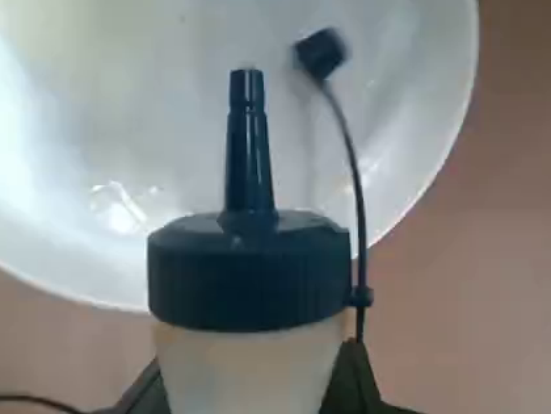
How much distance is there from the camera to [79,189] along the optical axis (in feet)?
0.63

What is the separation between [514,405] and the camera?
38.9cm

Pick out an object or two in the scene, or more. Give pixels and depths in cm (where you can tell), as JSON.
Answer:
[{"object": "small tethered lid", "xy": [322, 50], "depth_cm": 17.3}, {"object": "plate", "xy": [106, 50], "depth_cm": 16.2}, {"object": "bottle", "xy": [244, 398]}]

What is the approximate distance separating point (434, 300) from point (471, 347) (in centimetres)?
6.7

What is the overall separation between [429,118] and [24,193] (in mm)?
148

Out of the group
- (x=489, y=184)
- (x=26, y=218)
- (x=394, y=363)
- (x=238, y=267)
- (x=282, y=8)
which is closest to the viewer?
(x=238, y=267)

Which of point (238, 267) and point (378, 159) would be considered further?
point (378, 159)

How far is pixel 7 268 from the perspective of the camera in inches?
7.25

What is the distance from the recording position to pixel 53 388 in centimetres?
27.0

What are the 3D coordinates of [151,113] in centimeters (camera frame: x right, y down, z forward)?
(-4.4, -3.3, 18.0)

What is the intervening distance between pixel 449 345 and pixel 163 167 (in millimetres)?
217

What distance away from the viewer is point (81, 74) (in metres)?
0.17

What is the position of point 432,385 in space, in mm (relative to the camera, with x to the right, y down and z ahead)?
(107, 122, 343)

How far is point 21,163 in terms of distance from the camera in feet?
0.59

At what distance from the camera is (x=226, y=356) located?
10.7cm

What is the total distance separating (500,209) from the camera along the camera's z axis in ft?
0.80

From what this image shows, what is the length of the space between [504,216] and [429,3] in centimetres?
13.3

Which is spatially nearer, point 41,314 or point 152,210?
point 152,210
